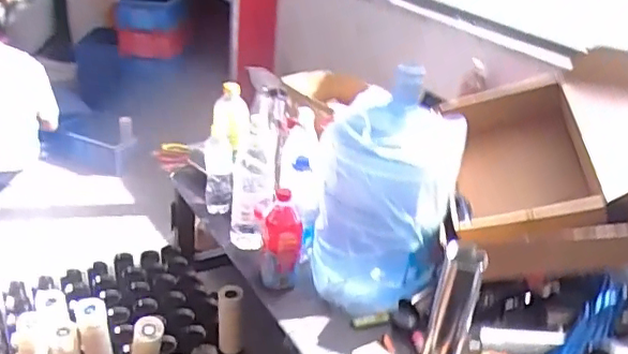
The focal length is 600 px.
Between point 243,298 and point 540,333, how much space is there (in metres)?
0.774

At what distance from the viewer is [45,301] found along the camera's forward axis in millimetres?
1419

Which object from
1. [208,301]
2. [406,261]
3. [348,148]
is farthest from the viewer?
[208,301]

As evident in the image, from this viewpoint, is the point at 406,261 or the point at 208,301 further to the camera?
the point at 208,301

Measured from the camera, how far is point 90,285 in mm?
1722

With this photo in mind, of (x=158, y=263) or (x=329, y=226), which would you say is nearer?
(x=329, y=226)

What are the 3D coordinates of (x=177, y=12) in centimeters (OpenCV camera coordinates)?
(-61.5, -74.1, 269.0)

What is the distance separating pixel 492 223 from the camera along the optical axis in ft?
3.793

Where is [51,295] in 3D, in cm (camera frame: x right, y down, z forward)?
(-63.9, 28.9, 145.7)

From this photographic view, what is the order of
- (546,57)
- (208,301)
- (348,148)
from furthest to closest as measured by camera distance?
(546,57)
(208,301)
(348,148)

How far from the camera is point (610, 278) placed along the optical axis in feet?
3.658

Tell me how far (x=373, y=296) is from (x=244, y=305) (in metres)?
0.463

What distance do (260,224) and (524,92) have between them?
27.29 inches

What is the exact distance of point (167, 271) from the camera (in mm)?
1831

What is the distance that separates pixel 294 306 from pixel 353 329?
131 mm

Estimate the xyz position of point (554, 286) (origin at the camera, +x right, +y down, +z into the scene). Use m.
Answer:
(0.508, 0.232, 1.261)

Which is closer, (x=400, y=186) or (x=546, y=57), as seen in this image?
(x=400, y=186)

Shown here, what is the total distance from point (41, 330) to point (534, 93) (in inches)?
50.42

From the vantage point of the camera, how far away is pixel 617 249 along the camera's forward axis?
1.057 m

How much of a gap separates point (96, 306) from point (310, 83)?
37.14 inches

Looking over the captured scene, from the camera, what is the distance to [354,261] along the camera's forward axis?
120.2 centimetres

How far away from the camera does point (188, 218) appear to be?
2.075m

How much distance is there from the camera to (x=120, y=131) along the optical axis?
2845 millimetres
